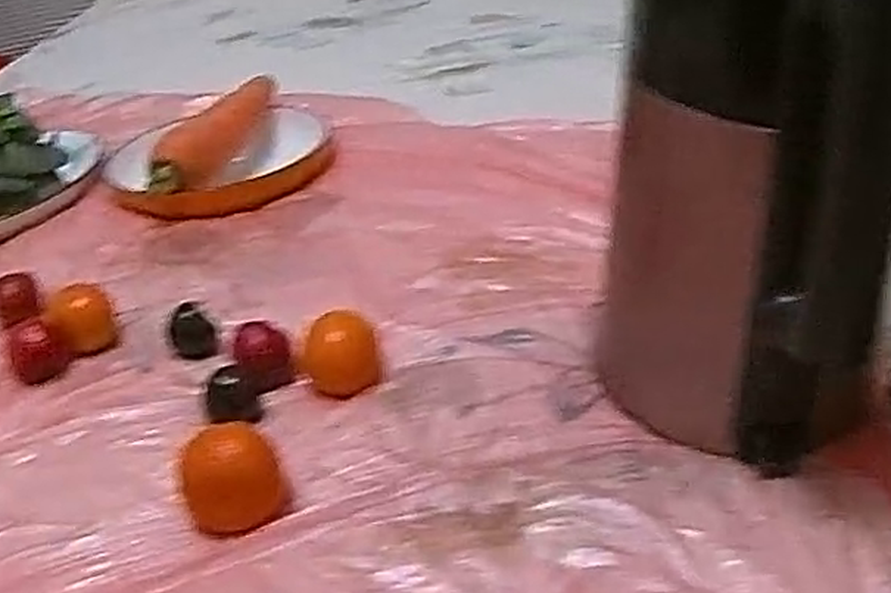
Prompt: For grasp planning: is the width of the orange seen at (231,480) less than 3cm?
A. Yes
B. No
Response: B. No

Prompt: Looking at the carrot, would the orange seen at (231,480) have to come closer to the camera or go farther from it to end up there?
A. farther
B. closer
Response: A. farther

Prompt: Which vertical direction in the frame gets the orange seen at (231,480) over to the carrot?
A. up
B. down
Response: A. up

